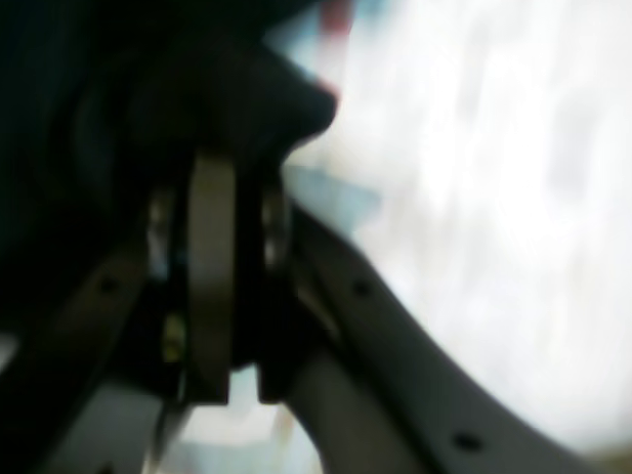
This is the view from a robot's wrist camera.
how much deeper in the frame is the point at (462, 108) than the point at (439, 379) 12.7 cm
What's the distance to the point at (82, 339) from the camera position? 6.9 cm
Is the point at (406, 287) less than 29 cm from the camera? yes
